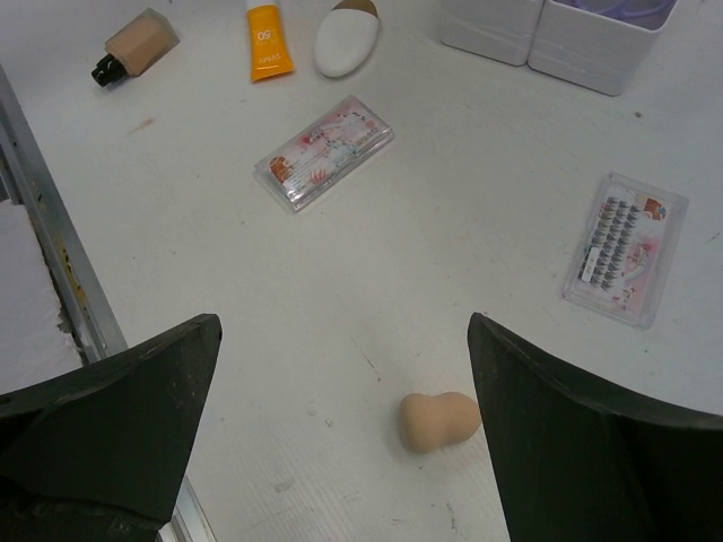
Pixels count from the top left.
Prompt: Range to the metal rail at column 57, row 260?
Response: Looks like 409 millimeters.

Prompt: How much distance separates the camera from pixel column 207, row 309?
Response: Approximately 368 millimeters.

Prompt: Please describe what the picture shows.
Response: A dark two-fingered gripper is positioned over a white tabletop holding cosmetic items, including a beige sponge, two flat clear cases, a foundation bottle, an orange tube and a white oval object, with white containers at the top edge.

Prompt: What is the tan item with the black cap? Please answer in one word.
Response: Bottle

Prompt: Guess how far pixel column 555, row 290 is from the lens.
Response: The depth is 341 millimeters.

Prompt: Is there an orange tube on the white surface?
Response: Yes, there is.

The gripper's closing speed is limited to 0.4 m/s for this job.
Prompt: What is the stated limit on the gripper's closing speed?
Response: 0.4 m/s

